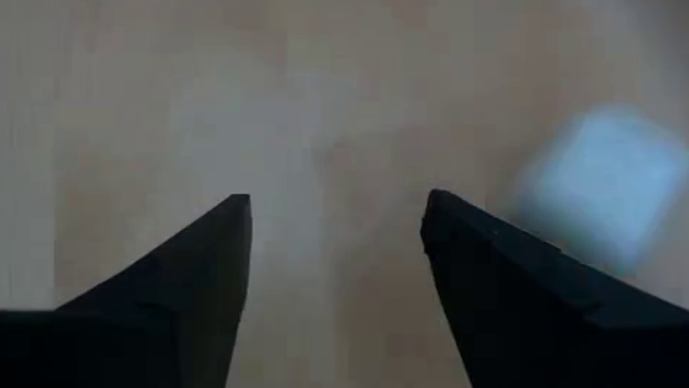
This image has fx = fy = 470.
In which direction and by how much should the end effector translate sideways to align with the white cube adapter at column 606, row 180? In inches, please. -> 2.9 inches right.
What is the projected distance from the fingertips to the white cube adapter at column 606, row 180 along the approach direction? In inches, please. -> ~0.6 inches.
